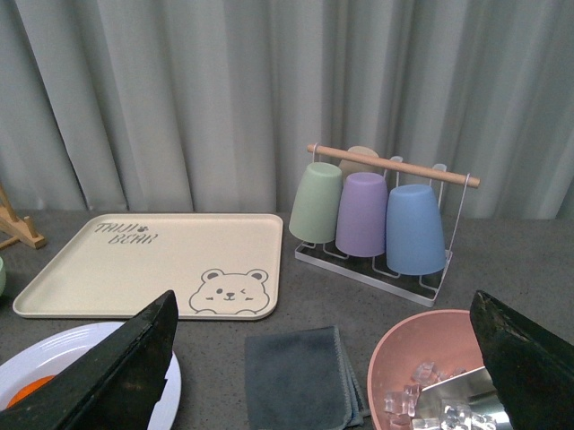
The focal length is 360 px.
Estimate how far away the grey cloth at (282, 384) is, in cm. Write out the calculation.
Actual size ≈ 12.1 cm
Opposite edges: (245, 389), (353, 375)
Apparent size = sqrt((353 - 245)^2 + (389 - 375)^2) = 109 px
Depth = focal length * actual size / apparent size = 360 * 12.1 / 109 = 40.0 cm
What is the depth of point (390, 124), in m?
0.681
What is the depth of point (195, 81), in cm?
61.9
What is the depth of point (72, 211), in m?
0.763
